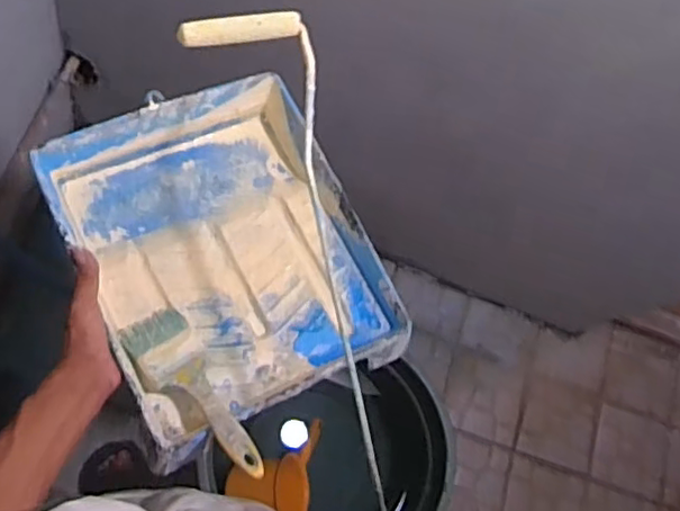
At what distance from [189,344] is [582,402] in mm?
1344

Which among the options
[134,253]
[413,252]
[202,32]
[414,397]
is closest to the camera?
[202,32]

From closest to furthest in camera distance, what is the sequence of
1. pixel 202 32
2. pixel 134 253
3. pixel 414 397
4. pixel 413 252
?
pixel 202 32
pixel 134 253
pixel 414 397
pixel 413 252

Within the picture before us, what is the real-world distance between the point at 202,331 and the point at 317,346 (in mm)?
122

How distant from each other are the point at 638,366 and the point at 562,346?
0.204m

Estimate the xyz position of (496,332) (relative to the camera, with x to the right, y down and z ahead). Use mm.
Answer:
(383, 189, 1732)

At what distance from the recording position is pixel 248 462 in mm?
654

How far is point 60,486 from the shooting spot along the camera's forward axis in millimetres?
1417

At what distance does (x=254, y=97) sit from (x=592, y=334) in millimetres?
1257

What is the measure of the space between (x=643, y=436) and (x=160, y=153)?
1.484 m

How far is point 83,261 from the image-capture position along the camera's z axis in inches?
26.53

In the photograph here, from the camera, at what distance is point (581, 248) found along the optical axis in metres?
1.736

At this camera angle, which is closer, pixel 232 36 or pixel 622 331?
pixel 232 36

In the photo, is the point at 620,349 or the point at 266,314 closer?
the point at 266,314

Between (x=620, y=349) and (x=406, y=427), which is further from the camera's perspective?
(x=620, y=349)

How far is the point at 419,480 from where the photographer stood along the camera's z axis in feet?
4.796

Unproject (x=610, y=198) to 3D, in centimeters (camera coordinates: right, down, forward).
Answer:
(65.3, -13.7, 170.8)

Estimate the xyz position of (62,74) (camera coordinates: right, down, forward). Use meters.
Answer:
(-0.552, -0.359, 1.378)

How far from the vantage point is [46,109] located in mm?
1309

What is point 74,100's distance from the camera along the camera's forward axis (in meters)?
1.428

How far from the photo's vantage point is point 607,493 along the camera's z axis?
66.98 inches

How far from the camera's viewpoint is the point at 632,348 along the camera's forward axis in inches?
70.13

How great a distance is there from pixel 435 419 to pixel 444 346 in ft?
0.947
